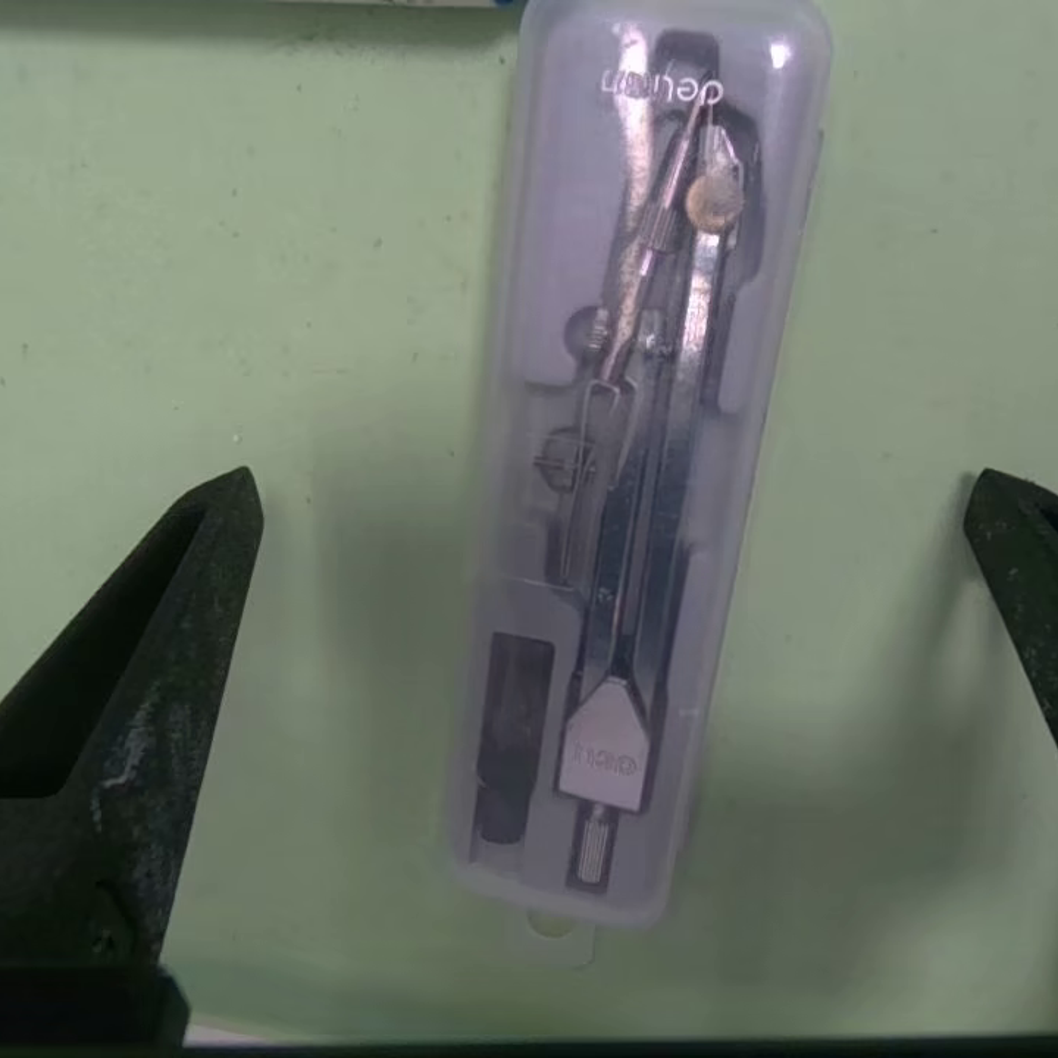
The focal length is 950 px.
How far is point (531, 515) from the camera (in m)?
0.123
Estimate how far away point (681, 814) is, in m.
0.134
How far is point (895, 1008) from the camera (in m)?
0.146
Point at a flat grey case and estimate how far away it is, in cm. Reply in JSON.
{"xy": [635, 469], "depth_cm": 11.9}
